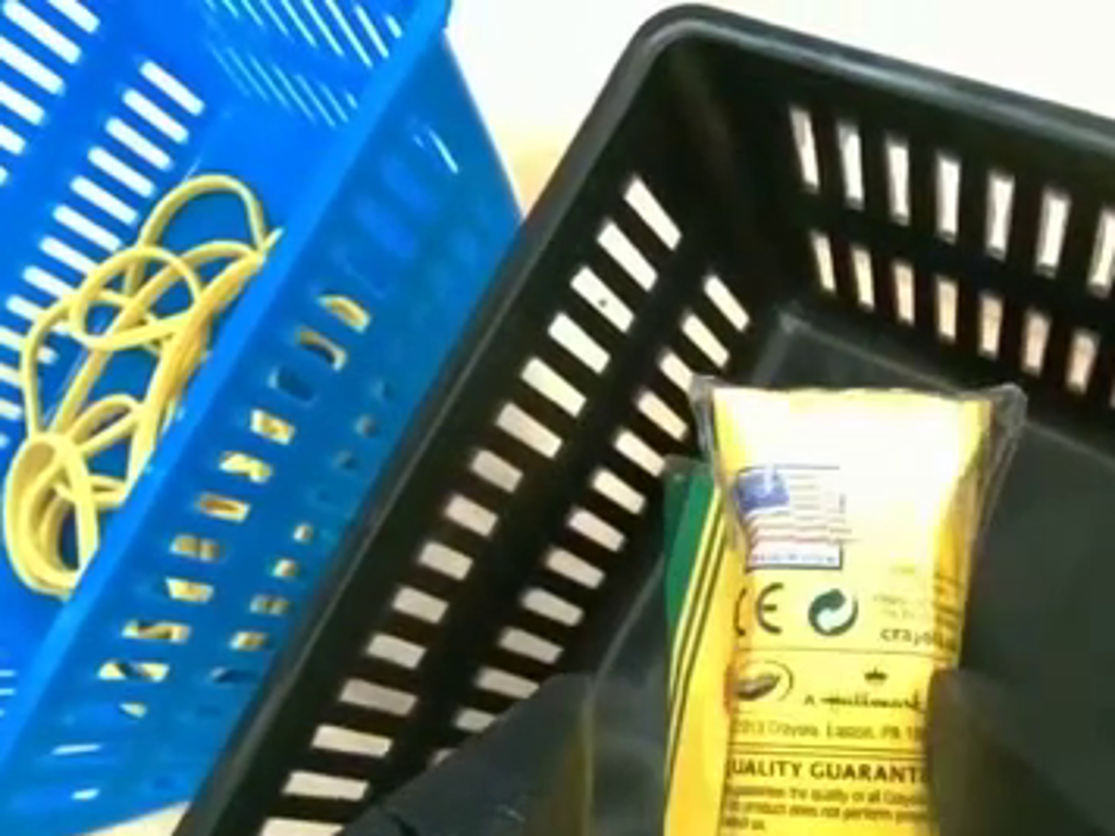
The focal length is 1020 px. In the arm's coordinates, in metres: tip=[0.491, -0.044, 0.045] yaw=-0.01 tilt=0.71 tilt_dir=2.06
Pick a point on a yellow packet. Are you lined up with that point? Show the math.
Yellow packet: pixel (831, 721)
Spot straight below the gripper: (788, 729)
Gap right in the image: about 0.004 m
Gap up in the image: about 0.000 m
Image right, in the arm's axes = (cos(yaw), sin(yaw)) = (cos(-0.01), sin(-0.01)) = (1.000, -0.010)
Image up, in the arm's axes = (-sin(yaw), cos(yaw)) = (0.010, 1.000)
Move = gap right * image right + gap up * image up = 0.004 * (1.000, -0.010) + 0.000 * (0.010, 1.000) = (0.004, 0.000) m
Goal = tip + move = (0.491, -0.044) + (0.004, 0.000) = (0.495, -0.044) m
Distance to move = sqrt(0.004^2 + 0.000^2) = 0.004 m
Lined up (within 0.02 m)? 0.004 < 0.02, so yes
